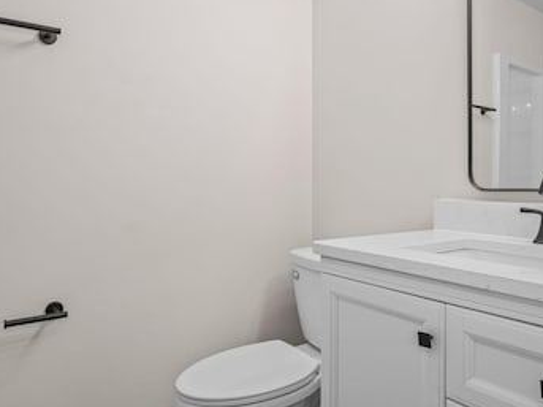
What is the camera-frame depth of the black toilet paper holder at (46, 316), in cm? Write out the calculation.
Edges: (2, 324), (66, 309)
True span parallel to the image plane ≈ 20.3 cm
Span in pixels = √((66 - 2)² + (324 - 309)²) = 66 px
Focal length ≈ 430 px
Distance from the camera = focal length · true span / span in pixels = 430 · 20.3 / 66 = 132.3 cm
